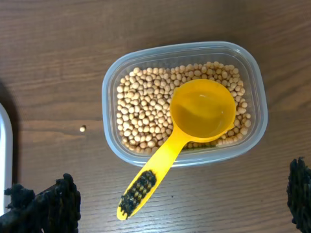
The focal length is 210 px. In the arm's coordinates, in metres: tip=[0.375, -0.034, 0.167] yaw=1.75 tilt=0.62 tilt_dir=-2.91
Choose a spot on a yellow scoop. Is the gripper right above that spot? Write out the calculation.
Yellow scoop: pixel (197, 113)
Going straight down, the gripper lands at: (181, 169)
Gap right in the image ≈ 0.018 m
Gap up in the image ≈ 0.061 m
Image right, in the arm's axes = (cos(yaw), sin(yaw)) = (cos(1.75), sin(1.75)) = (-0.178, 0.984)
Image up, in the arm's axes = (-sin(yaw), cos(yaw)) = (-0.984, -0.178)
Move = gap right × image right + gap up × image up = 0.018 × (-0.178, 0.984) + 0.061 × (-0.984, -0.178) = (-0.063, 0.007) m
Target = tip + move = (0.375, -0.034) + (-0.063, 0.007) = (0.312, -0.027) m
Length of the move = √((-0.063)² + 0.007²) = 0.063 m
Lined up (within 0.02 m)? 0.063 ≥ 0.02, so no
